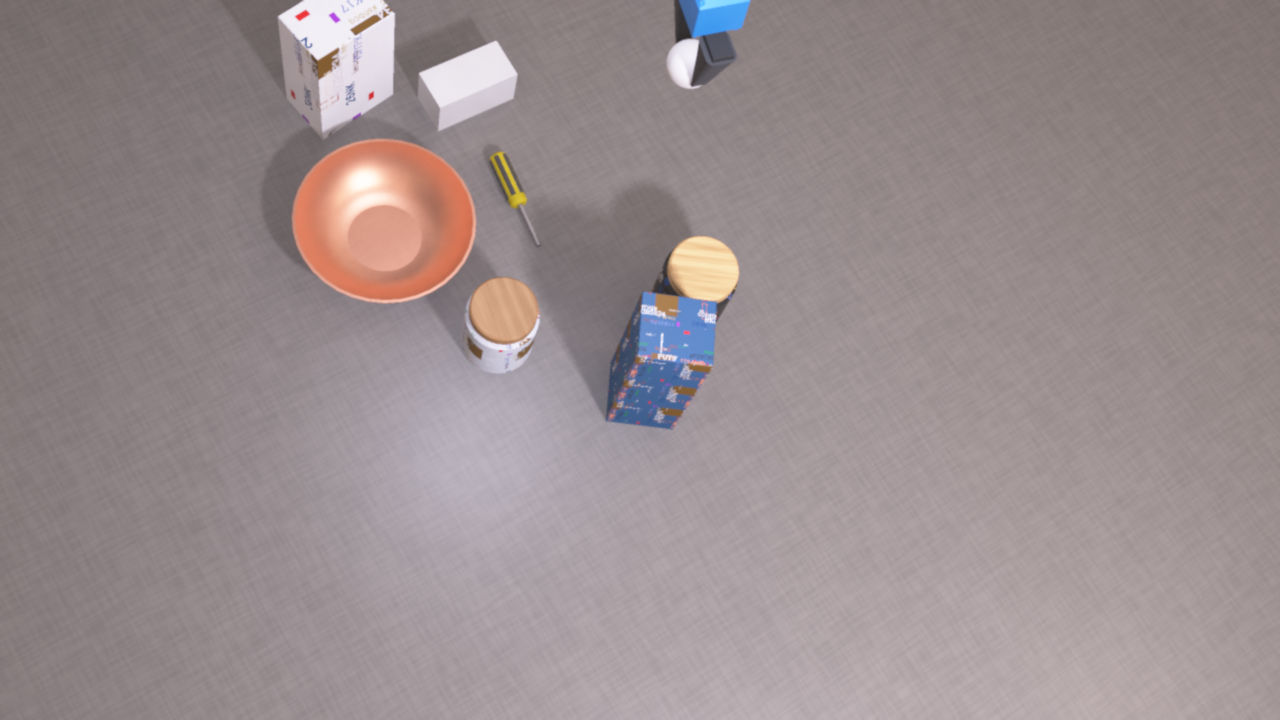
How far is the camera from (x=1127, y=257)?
1.672 meters

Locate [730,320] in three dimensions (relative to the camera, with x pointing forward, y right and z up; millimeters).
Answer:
(1555, 99, 43)

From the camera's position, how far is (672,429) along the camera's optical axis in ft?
4.915

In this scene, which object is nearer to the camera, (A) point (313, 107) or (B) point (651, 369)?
(B) point (651, 369)

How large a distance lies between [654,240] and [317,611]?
53.8cm

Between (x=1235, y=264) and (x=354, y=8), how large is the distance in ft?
3.490

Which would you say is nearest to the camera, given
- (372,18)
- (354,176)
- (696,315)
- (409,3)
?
(696,315)

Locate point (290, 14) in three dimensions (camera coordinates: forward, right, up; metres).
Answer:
(1.409, -0.348, 0.344)

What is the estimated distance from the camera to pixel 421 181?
1526 millimetres

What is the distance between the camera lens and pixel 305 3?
1.416 metres

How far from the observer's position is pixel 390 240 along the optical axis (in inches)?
59.58

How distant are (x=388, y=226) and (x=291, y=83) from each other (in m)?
0.182

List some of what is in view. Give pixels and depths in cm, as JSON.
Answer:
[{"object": "box", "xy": [337, 59], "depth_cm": 142.3}, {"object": "screwdriver", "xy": [512, 189], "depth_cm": 154.0}]

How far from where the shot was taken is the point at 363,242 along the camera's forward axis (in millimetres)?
1507

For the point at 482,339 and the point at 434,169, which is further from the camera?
the point at 434,169

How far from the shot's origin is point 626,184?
1.590m

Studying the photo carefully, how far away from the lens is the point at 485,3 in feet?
5.380

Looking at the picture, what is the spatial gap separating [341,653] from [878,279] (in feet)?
2.340
